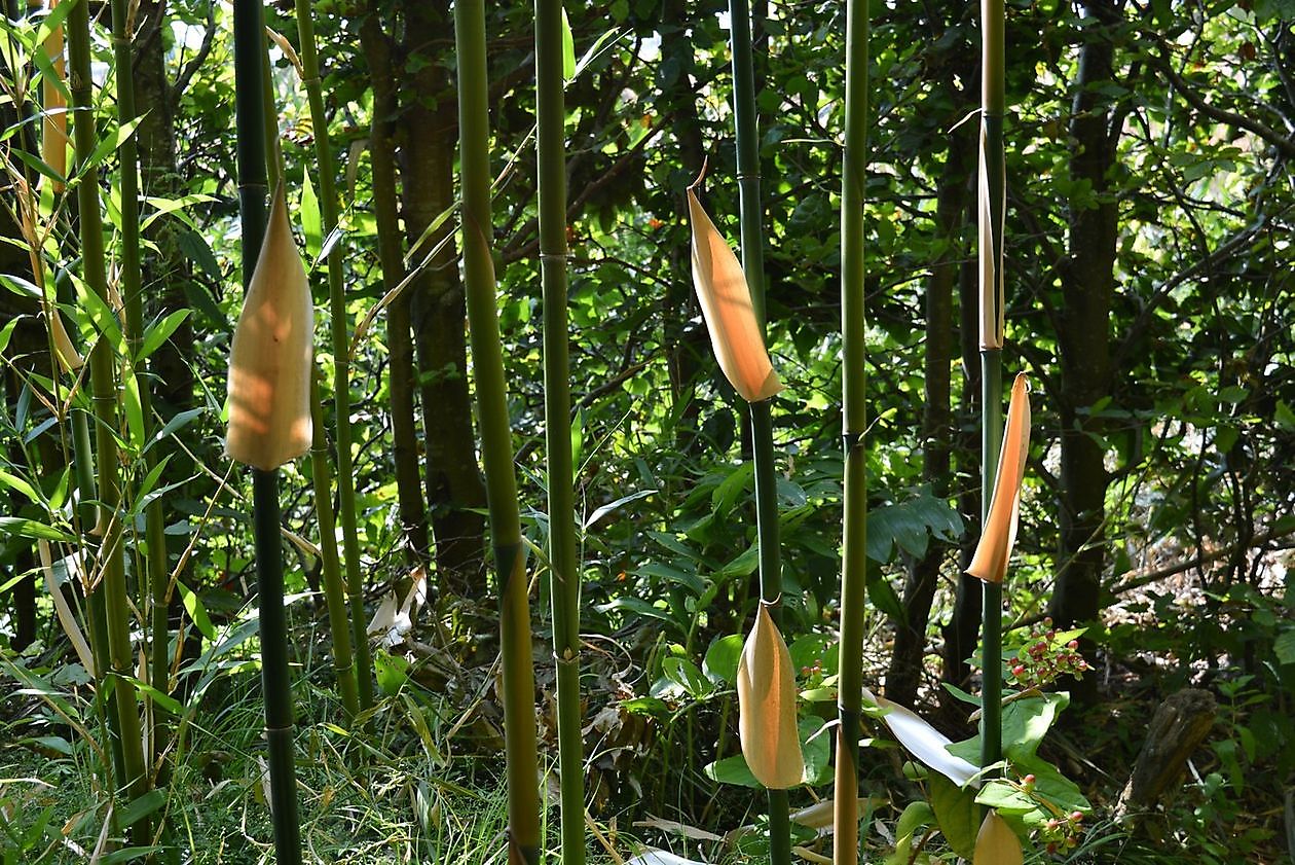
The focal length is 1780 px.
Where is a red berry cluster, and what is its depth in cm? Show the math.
Position in the image: (1046, 657)
Opposite edges: (1011, 667), (1077, 650)
Apparent span = √((1077 - 1011)² + (667 - 650)²) = 68 px
True span ≈ 8.0 cm
Distance from the camera = focal length · true span / apparent span = 1780 · 8.0 / 68 = 209.4 cm
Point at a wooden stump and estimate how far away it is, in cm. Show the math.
Position in the image: (1167, 749)
Opposite edges: (1121, 819), (1201, 690)
Apparent span = √((1201 - 1121)² + (819 - 690)²) = 152 px
True span ≈ 24.5 cm
Distance from the camera = focal length · true span / apparent span = 1780 · 24.5 / 152 = 286.9 cm
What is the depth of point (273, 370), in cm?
138.6
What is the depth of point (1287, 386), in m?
3.758
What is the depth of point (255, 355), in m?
1.384
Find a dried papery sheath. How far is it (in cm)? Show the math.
Position in the image: (272, 354)
Opposite edges: (264, 468), (283, 185)
Apparent span = √((283 - 264)² + (468 - 185)²) = 284 px
True span ≈ 22.2 cm
Distance from the camera = focal length · true span / apparent span = 1780 · 22.2 / 284 = 139.1 cm
